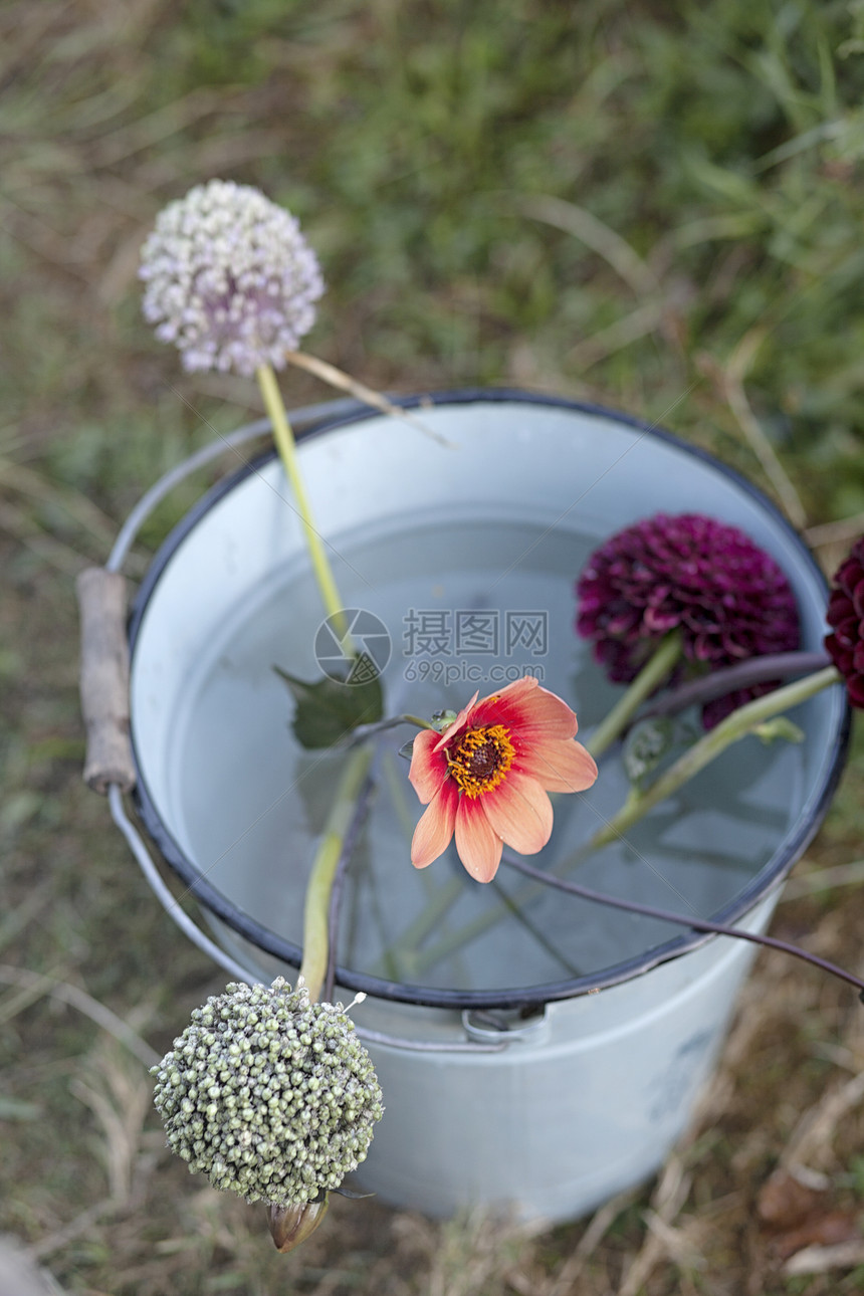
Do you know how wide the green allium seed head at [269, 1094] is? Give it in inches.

2.7 in

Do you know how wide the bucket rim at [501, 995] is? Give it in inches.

10.0 in

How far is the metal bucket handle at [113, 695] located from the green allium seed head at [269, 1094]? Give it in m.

0.201 m

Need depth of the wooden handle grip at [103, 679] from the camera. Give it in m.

0.693 m

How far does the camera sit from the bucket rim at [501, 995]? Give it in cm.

60.8 cm

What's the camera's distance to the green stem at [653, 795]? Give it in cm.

69.1 cm

